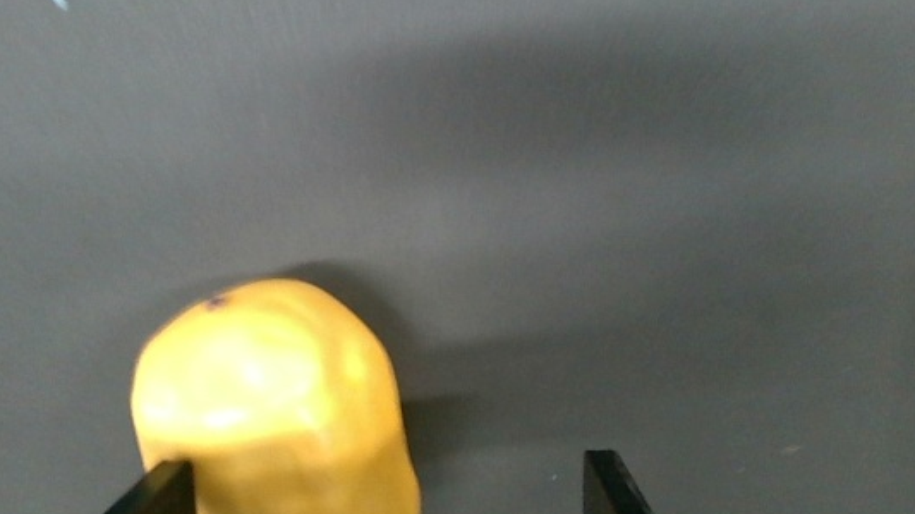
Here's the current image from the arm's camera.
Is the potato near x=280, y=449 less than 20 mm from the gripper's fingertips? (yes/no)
no

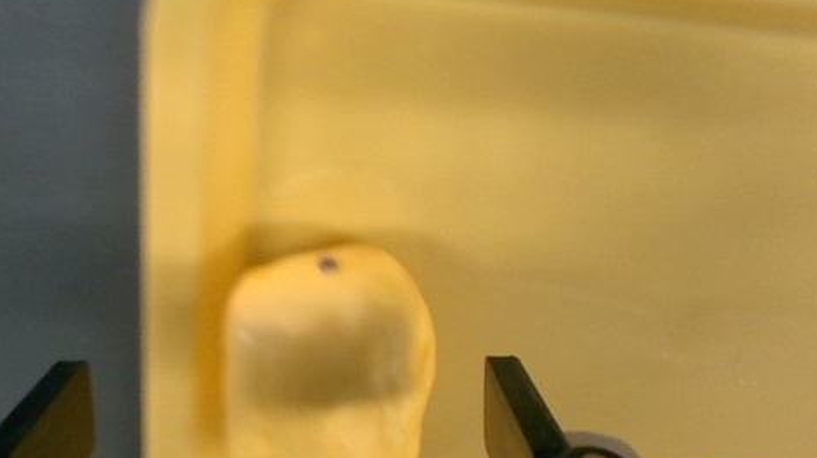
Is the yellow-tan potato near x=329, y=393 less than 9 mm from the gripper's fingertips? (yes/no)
no

